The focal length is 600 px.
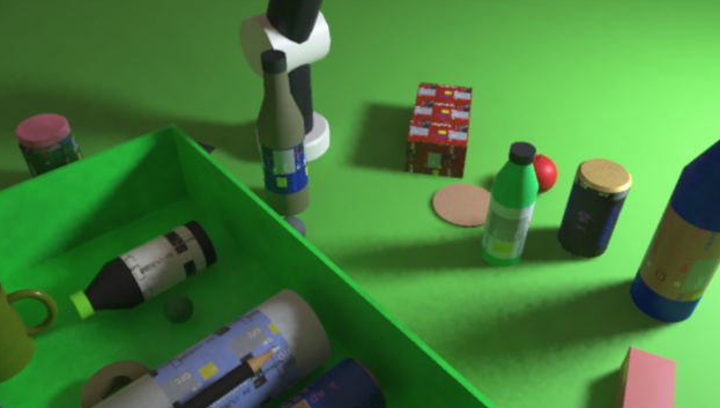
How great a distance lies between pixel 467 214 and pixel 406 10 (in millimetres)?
692

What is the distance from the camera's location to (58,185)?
741mm

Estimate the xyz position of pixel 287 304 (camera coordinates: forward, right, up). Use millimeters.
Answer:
(617, -73, -102)

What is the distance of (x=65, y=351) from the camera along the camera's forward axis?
2.233 feet

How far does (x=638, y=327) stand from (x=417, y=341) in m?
0.320

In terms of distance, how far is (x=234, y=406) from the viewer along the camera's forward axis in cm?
56.3

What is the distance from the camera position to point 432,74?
115.1cm

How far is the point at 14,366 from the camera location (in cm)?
65.3

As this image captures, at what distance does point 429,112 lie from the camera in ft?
3.089

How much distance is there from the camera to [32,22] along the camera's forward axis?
4.275ft

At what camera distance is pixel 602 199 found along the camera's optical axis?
715 millimetres

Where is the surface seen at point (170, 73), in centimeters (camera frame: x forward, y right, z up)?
(114.7, -35.3, 24.4)

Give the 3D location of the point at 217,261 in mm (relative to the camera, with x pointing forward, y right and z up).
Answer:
(781, -181, -74)

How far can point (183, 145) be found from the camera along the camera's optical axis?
2.624 feet

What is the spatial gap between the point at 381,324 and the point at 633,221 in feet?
1.509
